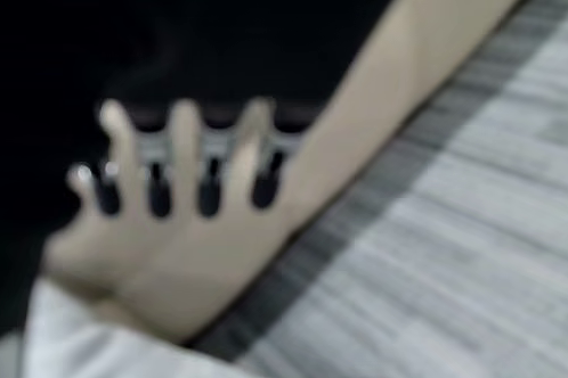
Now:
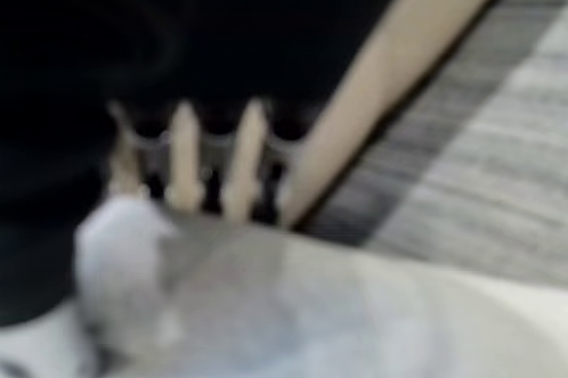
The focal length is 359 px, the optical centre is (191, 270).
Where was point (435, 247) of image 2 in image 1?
[311, 337]
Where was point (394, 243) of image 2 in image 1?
[285, 327]
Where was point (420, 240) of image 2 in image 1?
[302, 329]
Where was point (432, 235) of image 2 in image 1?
[310, 326]
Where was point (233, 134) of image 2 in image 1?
on the gripper
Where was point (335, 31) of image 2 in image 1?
on the gripper
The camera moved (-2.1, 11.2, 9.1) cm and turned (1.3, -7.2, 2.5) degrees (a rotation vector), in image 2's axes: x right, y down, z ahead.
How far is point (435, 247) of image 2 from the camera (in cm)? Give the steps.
Match in image 1: (311, 337)
Lens distortion: small
With the camera's turn undone = (311, 337) rotated by (-1.3, 7.2, -2.5) degrees = (368, 343)
Disparity in y = 343 - 247 = 96 px
Pixels from centre = 343 - 270 = 73 px
Depth = (focal length × move down - pixels from centre × move ahead) / disparity = (359 × 11.2 - 73 × 9.1) / 96 = (4020.8 - 664.3) / 96 = 3356.5 / 96 = 35.0 cm
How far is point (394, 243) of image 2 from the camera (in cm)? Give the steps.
Match in image 1: (285, 327)
Lens distortion: small
With the camera's turn undone = (285, 327) rotated by (-1.3, 7.2, -2.5) degrees = (338, 333)
Disparity in y = 333 - 243 = 90 px
Pixels from centre = 333 - 270 = 63 px
Depth = (focal length × move down - pixels from centre × move ahead) / disparity = (359 × 11.2 - 63 × 9.1) / 90 = (4020.8 - 573.3) / 90 = 3447.5 / 90 = 38.3 cm
